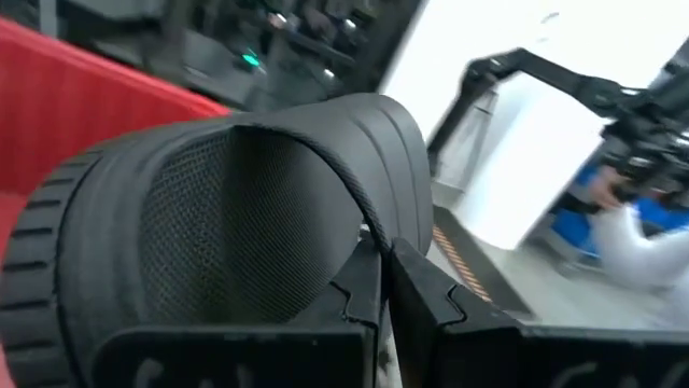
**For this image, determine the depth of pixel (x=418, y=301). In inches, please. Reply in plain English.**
The camera is separated from pixel (x=418, y=301) by 2.7 in.

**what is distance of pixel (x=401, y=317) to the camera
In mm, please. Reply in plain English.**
The estimated depth of pixel (x=401, y=317) from the camera is 79 mm.

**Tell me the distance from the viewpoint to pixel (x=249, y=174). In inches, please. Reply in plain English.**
The camera sees pixel (x=249, y=174) at a depth of 5.0 in.

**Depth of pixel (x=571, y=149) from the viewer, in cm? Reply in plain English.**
Along the camera's viewing axis, pixel (x=571, y=149) is 321.2 cm out.

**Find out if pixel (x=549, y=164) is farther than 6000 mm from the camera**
no

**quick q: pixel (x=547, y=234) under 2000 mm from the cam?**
no

